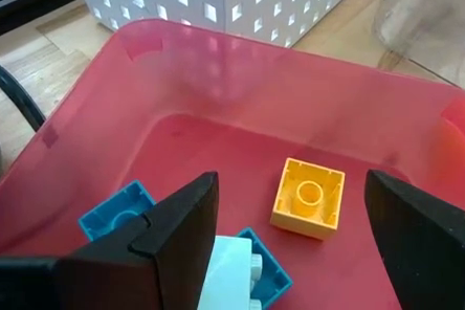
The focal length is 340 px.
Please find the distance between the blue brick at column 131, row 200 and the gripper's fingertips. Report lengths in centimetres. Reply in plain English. The blue brick at column 131, row 200 is located 9.3 cm from the end effector's fingertips.
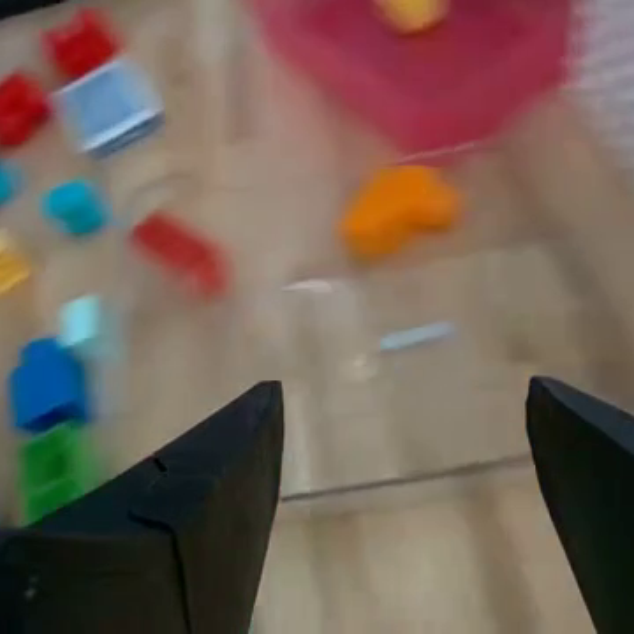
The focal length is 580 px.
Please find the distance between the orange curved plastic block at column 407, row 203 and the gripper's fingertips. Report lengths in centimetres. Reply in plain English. The orange curved plastic block at column 407, row 203 is located 26.7 cm from the end effector's fingertips.
